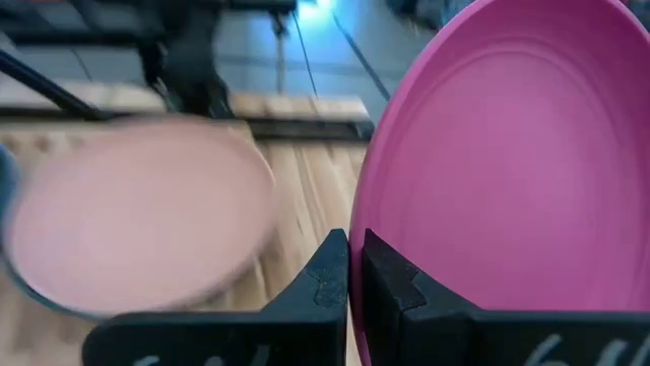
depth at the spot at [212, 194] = 0.309 m
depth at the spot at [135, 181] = 0.309 m
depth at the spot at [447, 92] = 0.123 m
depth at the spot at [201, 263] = 0.256 m
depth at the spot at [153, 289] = 0.234 m
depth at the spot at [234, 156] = 0.329 m
